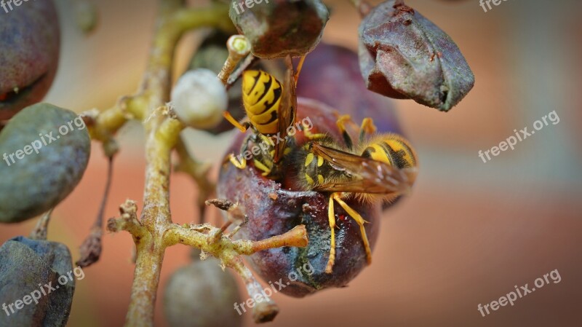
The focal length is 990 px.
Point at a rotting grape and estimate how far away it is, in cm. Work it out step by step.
Pixel: (294, 212)
Opposite edges: (243, 135), (332, 286)
Size in the image = √((332 - 243)² + (286 - 135)²) = 175 px
Physical size ≈ 1.9 cm
Depth = focal length · physical size / size in the image = 990 · 1.9 / 175 = 10.7 cm
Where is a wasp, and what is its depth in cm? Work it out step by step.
Pixel: (356, 172)
Opposite edges: (300, 189), (414, 151)
Size in the image = √((414 - 300)² + (189 - 151)²) = 120 px
Physical size ≈ 1.3 cm
Depth = focal length · physical size / size in the image = 990 · 1.3 / 120 = 10.7 cm
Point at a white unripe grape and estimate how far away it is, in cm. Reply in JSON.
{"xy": [199, 99], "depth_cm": 8.8}
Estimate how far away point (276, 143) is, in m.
0.110
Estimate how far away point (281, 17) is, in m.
0.092
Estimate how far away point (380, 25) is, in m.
0.108
